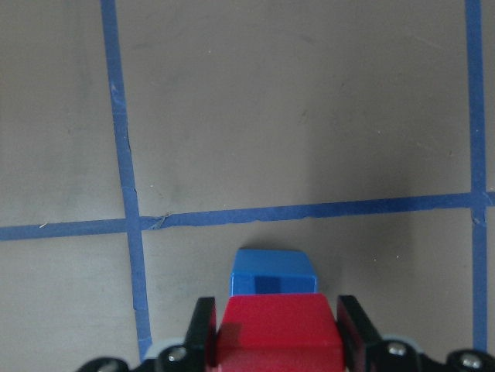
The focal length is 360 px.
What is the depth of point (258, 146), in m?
0.244
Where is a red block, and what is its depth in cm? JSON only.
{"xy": [279, 331], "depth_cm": 14.4}
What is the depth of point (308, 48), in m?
0.237
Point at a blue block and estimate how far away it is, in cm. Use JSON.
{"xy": [273, 271], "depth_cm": 20.8}
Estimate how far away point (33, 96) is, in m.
0.246
